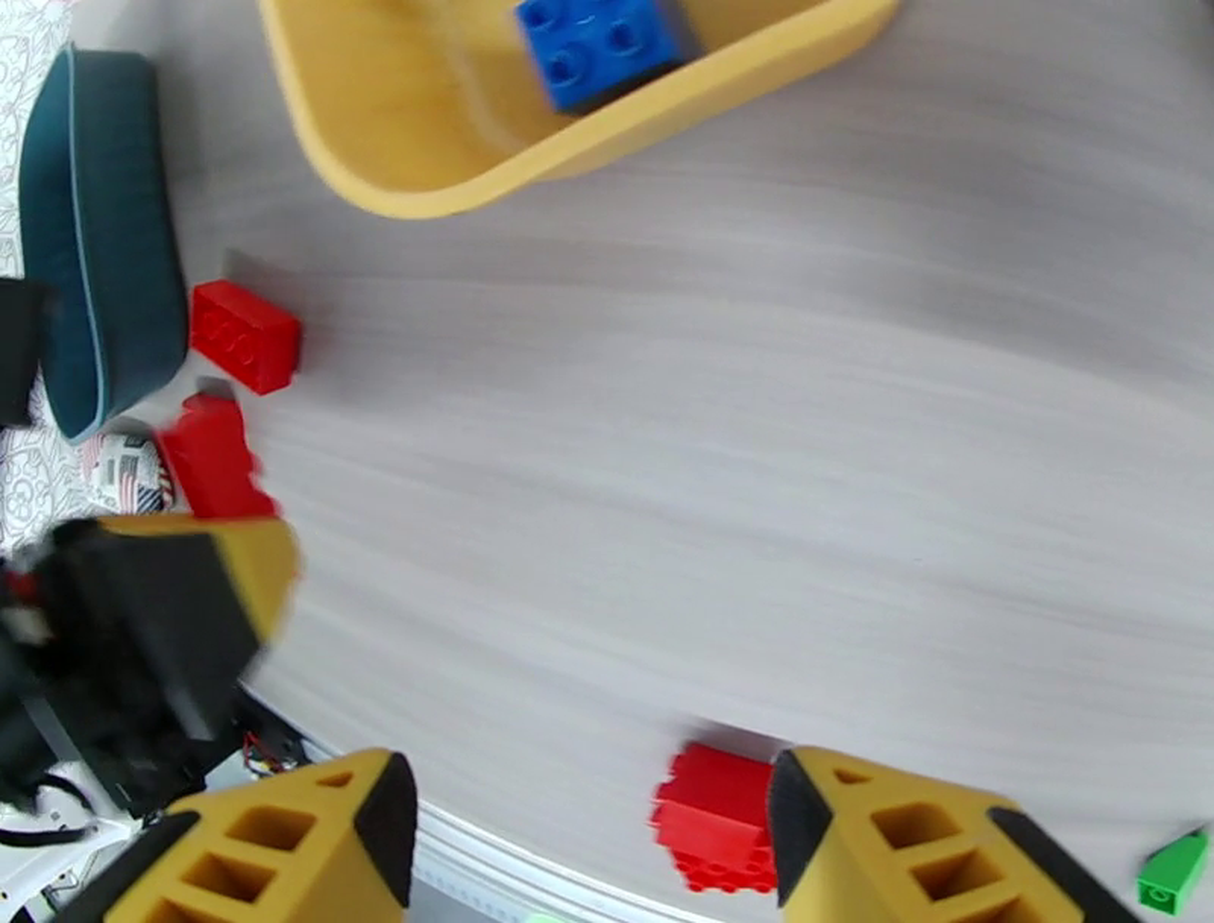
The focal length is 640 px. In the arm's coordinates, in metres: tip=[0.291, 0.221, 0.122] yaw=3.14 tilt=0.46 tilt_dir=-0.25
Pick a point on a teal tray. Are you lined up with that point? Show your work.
Teal tray: pixel (99, 242)
Going straight down, the gripper lands at: (773, 515)
Gap right in the picture ≈ -0.299 m
Gap up in the picture ≈ 0.107 m
Picture right, in the arm's axes = (cos(yaw), sin(yaw)) = (cos(3.14), sin(3.14)) = (-1.000, 0.002)
Picture up, in the arm's axes = (-sin(yaw), cos(yaw)) = (-0.002, -1.000)
Move = gap right · picture right + gap up · picture up = -0.299 · (-1.000, 0.002) + 0.107 · (-0.002, -1.000) = (0.299, -0.108) m
New position = tip + move = (0.291, 0.221) + (0.299, -0.108) = (0.590, 0.113) m
Distance to move = √(0.299² + (-0.108)²) = 0.318 m
Lined up (within 0.02 m)? 0.318 ≥ 0.02, so no
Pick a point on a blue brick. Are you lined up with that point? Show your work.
Blue brick: pixel (597, 49)
Going straight down, the gripper lands at: (773, 515)
Gap right in the picture ≈ -0.034 m
Gap up in the picture ≈ 0.121 m
Picture right, in the arm's axes = (cos(yaw), sin(yaw)) = (cos(3.14), sin(3.14)) = (-1.000, 0.002)
Picture up, in the arm's axes = (-sin(yaw), cos(yaw)) = (-0.002, -1.000)
Move = gap right · picture right + gap up · picture up = -0.034 · (-1.000, 0.002) + 0.121 · (-0.002, -1.000) = (0.034, -0.121) m
New position = tip + move = (0.291, 0.221) + (0.034, -0.121) = (0.325, 0.100) m
Distance to move = √(0.034² + (-0.121)²) = 0.126 m
Lined up (within 0.02 m)? 0.126 ≥ 0.02, so no
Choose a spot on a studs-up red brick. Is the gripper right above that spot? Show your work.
Studs-up red brick: pixel (710, 815)
Going straight down, the gripper lands at: (773, 515)
Gap right in the picture ≈ -0.001 m
Gap up in the picture ≈ -0.106 m
Picture right, in the arm's axes = (cos(yaw), sin(yaw)) = (cos(3.14), sin(3.14)) = (-1.000, 0.002)
Picture up, in the arm's axes = (-sin(yaw), cos(yaw)) = (-0.002, -1.000)
Move = gap right · picture right + gap up · picture up = -0.001 · (-1.000, 0.002) + (-0.106) · (-0.002, -1.000) = (0.001, 0.106) m
New position = tip + move = (0.291, 0.221) + (0.001, 0.106) = (0.292, 0.327) m
Distance to move = √(0.001² + 0.106²) = 0.106 m
Lined up (within 0.02 m)? 0.106 ≥ 0.02, so no
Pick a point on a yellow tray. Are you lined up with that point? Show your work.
Yellow tray: pixel (419, 107)
Going straight down, the gripper lands at: (773, 515)
Gap right in the picture ≈ -0.097 m
Gap up in the picture ≈ 0.120 m
Picture right, in the arm's axes = (cos(yaw), sin(yaw)) = (cos(3.14), sin(3.14)) = (-1.000, 0.002)
Picture up, in the arm's axes = (-sin(yaw), cos(yaw)) = (-0.002, -1.000)
Move = gap right · picture right + gap up · picture up = -0.097 · (-1.000, 0.002) + 0.120 · (-0.002, -1.000) = (0.097, -0.120) m
New position = tip + move = (0.291, 0.221) + (0.097, -0.120) = (0.388, 0.101) m
Distance to move = √(0.097² + (-0.120)²) = 0.154 m
Lined up (within 0.02 m)? 0.154 ≥ 0.02, so no
